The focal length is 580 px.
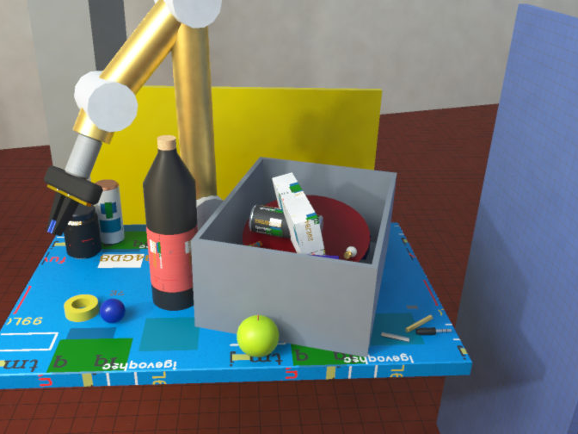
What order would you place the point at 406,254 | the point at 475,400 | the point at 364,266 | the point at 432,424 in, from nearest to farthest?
the point at 364,266 < the point at 406,254 < the point at 475,400 < the point at 432,424

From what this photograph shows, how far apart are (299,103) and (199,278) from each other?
0.763 meters

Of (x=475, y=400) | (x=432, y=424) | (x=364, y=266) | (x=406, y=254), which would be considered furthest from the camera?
(x=432, y=424)

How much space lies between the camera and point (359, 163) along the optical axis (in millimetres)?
1679

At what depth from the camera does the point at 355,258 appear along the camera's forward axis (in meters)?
1.063

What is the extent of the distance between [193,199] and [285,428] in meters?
0.966

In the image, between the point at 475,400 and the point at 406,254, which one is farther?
the point at 475,400

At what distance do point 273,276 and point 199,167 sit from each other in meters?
0.291

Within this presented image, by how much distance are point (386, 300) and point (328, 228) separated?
0.177 meters

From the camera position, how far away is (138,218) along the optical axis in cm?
170.2

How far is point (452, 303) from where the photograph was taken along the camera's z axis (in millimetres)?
2290

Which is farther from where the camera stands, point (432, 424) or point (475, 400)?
point (432, 424)

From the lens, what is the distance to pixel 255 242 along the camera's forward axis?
110.7 centimetres

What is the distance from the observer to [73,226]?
3.813 feet

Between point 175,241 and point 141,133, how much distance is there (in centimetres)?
68.8

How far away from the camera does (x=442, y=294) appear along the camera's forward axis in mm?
2347

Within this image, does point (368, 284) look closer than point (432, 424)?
Yes

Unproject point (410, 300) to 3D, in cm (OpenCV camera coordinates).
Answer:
(23.1, 15.8, 110.9)

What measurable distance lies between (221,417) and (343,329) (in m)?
0.927

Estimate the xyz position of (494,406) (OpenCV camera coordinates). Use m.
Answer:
(0.469, 0.432, 1.328)

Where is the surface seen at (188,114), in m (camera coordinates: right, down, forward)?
(-0.181, -0.184, 1.055)

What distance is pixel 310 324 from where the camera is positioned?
955 millimetres

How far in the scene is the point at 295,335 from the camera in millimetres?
972
